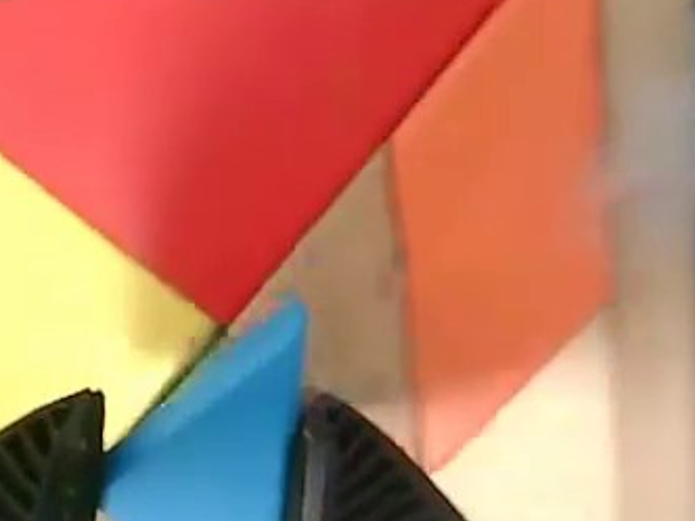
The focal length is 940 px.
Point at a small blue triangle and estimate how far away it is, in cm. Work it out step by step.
Location: (199, 480)
Edges: (104, 474), (290, 481)
Size in pixels = √((290 − 104)² + (481 − 474)²) = 186 px
True size ≈ 2.4 cm
Distance from the camera = focal length × true size ÷ size in pixels = 940 × 2.4 ÷ 186 = 12.1 cm
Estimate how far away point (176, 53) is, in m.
0.126
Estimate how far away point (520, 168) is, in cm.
11.7
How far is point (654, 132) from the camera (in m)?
0.112
